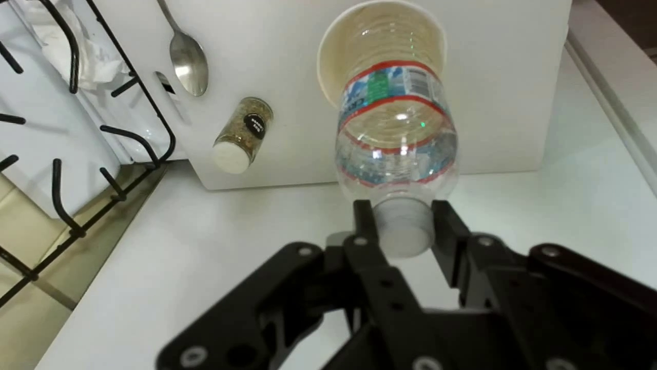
How far away from the viewer does the surface at 159,114 sit?
49.9 centimeters.
What's the camera depth reading for the spoon at pixel 189,61?
39.5 centimeters.
Where along the depth axis is the spice jar at pixel 242,134, counting from the camera?
38.1 centimeters.
How far is the spoon at pixel 189,61 from the surface at 96,275?
30.7 centimeters.
How far apart are the spice jar at pixel 242,134 and the surface at 30,33 in real space, point to point?
27.3 centimeters.
What's the distance to the surface at 353,148 from the camera position?
18.5 centimeters.
Which one is deeper in the image, the surface at 171,94 or the surface at 613,279?
The surface at 171,94.
